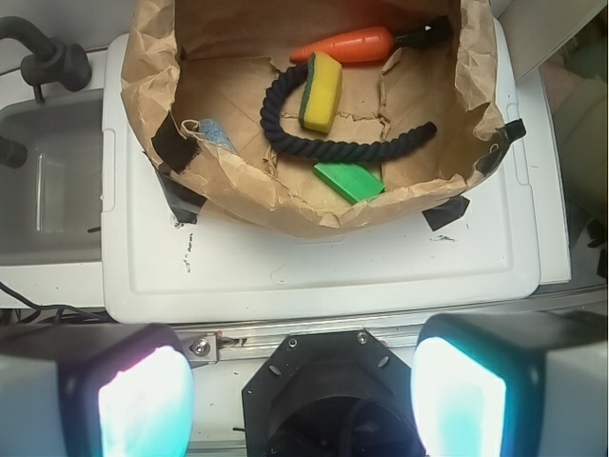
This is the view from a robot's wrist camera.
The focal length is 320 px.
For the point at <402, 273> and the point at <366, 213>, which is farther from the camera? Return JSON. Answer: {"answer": "point at <402, 273>"}
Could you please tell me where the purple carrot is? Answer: The carrot is actually orange-red, and it lies near the top of the paper bag.
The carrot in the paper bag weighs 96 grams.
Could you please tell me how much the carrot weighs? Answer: The carrot weighs 96 grams.
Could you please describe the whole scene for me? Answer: An open brown paper bag, held with pieces of black tape, sits on a white plastic surface and contains several items, including a toy-like carrot, a sponge, a dark twisted rope and a green block. A grey sink with a dark faucet is on the left. Two brightly glowing gripper fingers and a black mount appear along the bottom edge.
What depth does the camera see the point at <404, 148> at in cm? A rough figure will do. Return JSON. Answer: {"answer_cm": 28}
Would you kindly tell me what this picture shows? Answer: The picture shows a robot gripper's view of an open paper bag with a few small objects inside, next to a sink.
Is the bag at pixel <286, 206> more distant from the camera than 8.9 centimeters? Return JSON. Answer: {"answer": true}
